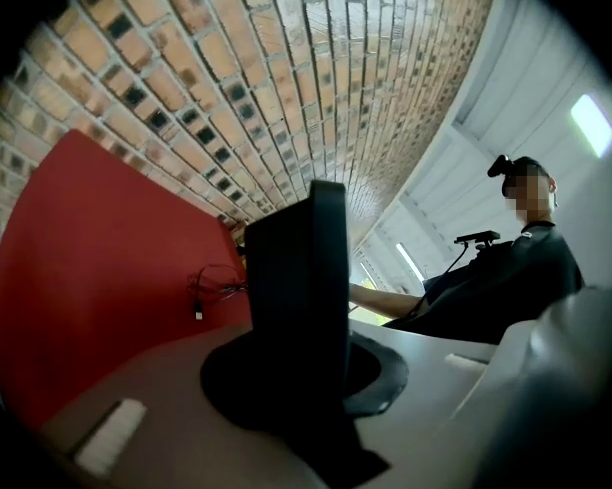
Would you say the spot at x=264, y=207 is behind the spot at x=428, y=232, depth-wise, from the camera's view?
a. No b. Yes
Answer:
a
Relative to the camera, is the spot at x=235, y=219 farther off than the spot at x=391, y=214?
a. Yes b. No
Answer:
b
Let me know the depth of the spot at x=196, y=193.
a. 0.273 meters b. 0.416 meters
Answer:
b
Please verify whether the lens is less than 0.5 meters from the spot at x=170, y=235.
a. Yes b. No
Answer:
a
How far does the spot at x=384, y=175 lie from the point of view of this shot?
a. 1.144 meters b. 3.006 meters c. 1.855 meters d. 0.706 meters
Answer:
a
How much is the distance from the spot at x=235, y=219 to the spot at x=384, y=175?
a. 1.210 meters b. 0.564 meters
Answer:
a
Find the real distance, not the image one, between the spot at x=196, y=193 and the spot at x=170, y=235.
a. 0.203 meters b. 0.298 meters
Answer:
a
